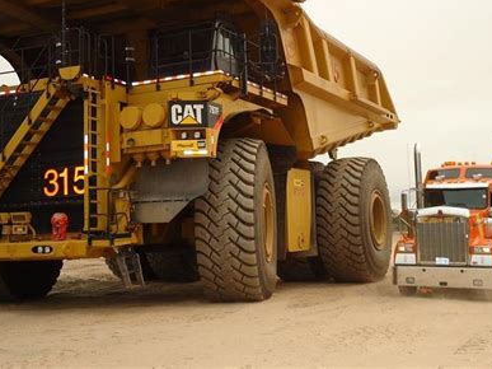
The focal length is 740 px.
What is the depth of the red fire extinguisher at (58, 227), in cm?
828.1
